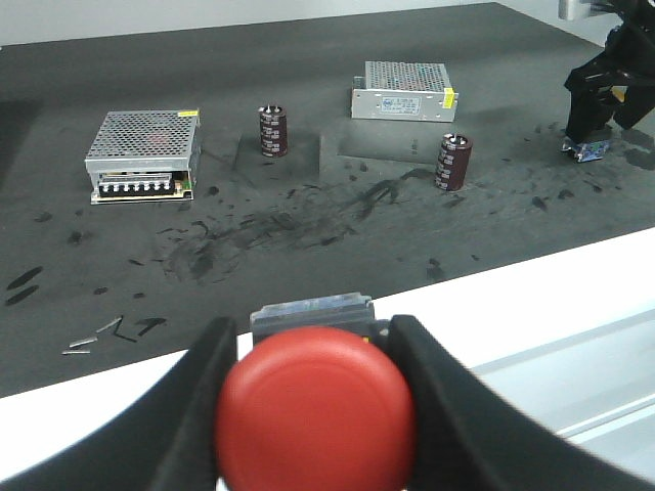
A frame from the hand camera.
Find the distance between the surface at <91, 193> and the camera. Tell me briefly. About 19.6 in.
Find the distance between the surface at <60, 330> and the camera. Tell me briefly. About 14.6 in.
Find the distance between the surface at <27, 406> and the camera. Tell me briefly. About 11.7 in.
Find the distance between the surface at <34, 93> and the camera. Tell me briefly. About 27.5 in.
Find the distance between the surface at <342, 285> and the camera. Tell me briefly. About 16.2 in.
